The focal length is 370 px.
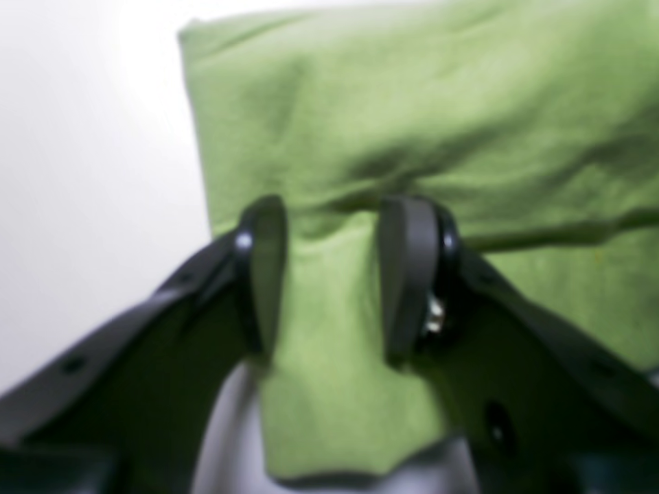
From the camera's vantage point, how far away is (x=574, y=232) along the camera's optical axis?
0.116 metres

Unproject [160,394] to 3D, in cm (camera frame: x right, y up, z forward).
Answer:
(-3.1, -2.7, 6.9)

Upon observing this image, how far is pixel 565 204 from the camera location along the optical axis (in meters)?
0.115

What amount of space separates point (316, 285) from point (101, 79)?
0.311ft

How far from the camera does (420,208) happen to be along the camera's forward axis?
0.087 meters

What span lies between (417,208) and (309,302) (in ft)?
0.141

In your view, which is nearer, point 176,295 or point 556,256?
point 176,295

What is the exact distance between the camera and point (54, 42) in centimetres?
11.9

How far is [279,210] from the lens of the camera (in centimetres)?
10.5

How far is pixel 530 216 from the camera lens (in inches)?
4.52

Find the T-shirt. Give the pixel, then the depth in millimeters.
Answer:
(476, 103), 114 millimeters

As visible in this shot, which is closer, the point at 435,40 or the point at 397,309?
the point at 397,309

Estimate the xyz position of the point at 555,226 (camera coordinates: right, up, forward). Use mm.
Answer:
(71, 7, 116)

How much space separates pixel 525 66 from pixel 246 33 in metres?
0.089

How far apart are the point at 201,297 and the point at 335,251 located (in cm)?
4.4

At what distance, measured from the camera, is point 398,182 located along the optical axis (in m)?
0.114

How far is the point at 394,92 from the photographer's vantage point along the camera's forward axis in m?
0.114
